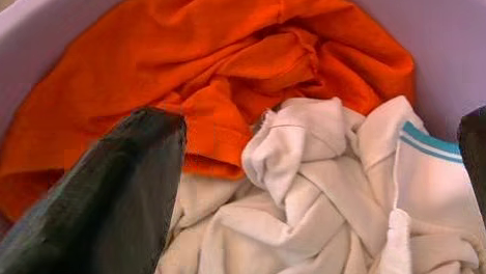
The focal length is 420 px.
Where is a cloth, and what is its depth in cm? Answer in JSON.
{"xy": [209, 53], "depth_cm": 22.6}
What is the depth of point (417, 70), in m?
0.277
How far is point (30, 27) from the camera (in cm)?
18.5
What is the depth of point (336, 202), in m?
0.207
